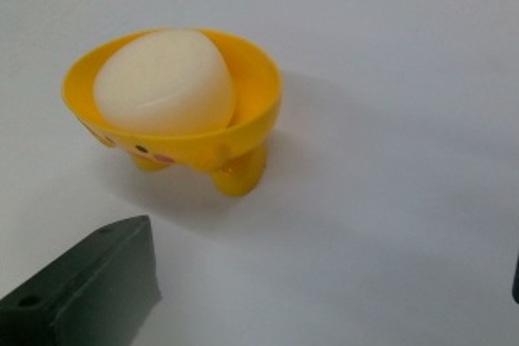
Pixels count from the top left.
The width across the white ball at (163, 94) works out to 0.067 metres.
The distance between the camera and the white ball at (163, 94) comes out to 0.164 metres.
